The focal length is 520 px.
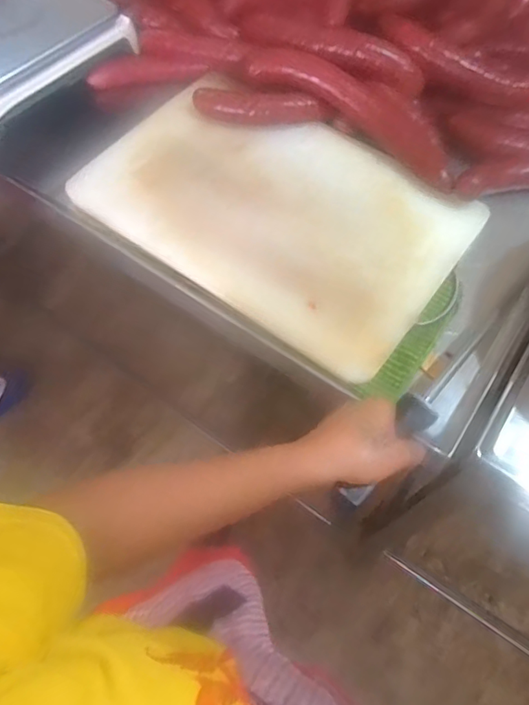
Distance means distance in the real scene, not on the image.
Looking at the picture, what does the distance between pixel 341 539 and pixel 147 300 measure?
0.813 metres

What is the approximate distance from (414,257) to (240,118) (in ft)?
0.974

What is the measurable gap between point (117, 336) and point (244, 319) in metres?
0.967

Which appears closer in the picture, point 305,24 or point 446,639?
point 305,24

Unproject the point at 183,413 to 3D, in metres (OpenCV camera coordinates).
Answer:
(-0.221, 0.167, 1.421)

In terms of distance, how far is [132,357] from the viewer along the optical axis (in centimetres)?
145.1

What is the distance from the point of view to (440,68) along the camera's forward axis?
0.646 m

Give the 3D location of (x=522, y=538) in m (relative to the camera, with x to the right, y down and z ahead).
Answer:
(0.615, 0.443, 1.236)

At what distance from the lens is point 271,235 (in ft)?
1.999

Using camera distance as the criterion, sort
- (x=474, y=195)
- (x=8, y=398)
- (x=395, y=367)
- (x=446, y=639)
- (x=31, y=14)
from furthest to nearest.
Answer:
(x=8, y=398) > (x=446, y=639) > (x=31, y=14) > (x=474, y=195) > (x=395, y=367)

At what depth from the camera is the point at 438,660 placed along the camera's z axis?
117.8 cm

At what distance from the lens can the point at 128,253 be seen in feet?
1.999

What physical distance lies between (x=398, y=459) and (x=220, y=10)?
64.3 centimetres

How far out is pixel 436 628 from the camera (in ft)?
3.933

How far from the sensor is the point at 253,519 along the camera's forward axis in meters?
1.252

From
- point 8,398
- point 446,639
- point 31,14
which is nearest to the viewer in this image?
point 31,14

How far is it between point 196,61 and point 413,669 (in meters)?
1.293

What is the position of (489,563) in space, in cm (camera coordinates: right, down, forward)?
(54.3, 51.0, 125.3)

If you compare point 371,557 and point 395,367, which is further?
point 371,557

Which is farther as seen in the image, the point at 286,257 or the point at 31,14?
the point at 31,14

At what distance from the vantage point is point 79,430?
1417mm

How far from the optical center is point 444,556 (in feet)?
4.203

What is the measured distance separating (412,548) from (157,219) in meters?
1.054
